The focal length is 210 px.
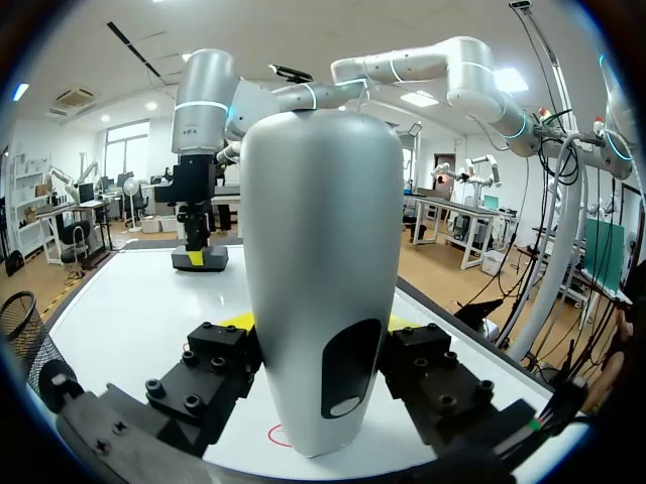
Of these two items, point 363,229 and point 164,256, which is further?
point 164,256

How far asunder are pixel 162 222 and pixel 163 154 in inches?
88.42

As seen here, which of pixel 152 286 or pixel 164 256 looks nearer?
pixel 152 286

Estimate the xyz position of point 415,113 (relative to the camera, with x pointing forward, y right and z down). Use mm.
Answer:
(3904, 2090, -2751)

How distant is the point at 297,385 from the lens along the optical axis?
7.3 cm

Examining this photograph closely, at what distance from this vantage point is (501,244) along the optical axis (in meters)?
3.253

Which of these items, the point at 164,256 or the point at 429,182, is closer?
the point at 164,256

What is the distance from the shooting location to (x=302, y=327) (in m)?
0.066

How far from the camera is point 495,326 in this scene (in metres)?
0.754

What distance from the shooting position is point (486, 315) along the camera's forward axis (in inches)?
30.68

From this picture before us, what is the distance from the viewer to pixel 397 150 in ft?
0.209

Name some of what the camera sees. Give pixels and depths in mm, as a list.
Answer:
- probe [320, 282]: 62 mm

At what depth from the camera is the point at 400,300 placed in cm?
31.0

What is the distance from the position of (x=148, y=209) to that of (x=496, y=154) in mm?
8054

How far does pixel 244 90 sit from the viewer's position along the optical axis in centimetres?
30.1

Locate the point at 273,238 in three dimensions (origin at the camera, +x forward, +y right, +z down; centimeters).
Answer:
(6.2, -1.5, 0.1)

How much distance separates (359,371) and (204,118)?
0.360 meters

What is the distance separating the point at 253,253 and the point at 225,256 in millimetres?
332
